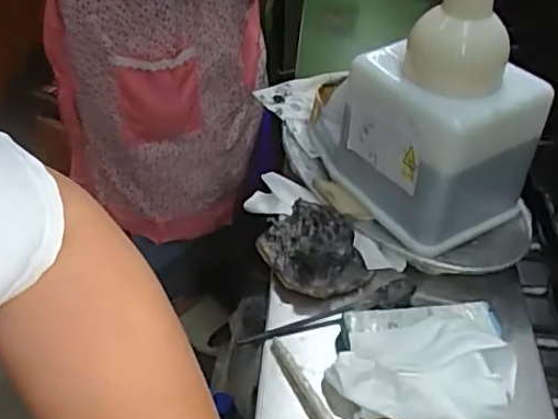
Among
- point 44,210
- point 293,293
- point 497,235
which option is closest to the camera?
point 44,210

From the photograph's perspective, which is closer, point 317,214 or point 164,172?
point 317,214

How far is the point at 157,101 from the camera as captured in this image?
971 millimetres

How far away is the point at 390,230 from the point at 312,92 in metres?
0.26

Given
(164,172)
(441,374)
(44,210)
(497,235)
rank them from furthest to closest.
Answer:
(164,172) → (497,235) → (441,374) → (44,210)

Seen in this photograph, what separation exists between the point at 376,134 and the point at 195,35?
405 mm

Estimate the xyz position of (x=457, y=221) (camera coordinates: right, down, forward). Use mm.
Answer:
(177, 9, 689)

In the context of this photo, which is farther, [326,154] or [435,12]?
[326,154]

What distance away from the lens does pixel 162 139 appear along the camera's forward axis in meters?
1.03

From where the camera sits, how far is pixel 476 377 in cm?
57.1

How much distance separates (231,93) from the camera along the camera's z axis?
1.06 meters

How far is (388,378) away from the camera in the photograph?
56.7 centimetres

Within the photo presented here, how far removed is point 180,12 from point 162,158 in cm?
25.3

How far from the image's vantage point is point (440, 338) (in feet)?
1.96

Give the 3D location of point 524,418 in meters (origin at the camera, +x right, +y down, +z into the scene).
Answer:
(0.198, 0.169, 0.589)

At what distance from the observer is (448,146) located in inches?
24.10

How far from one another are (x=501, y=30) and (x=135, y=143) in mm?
615

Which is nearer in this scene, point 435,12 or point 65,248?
point 65,248

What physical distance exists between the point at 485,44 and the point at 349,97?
14.7cm

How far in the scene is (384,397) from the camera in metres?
0.56

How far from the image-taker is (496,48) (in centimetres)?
61.8

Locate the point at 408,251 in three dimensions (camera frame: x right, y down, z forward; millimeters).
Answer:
(128, 40, 690)

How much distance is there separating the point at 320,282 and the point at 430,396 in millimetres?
145
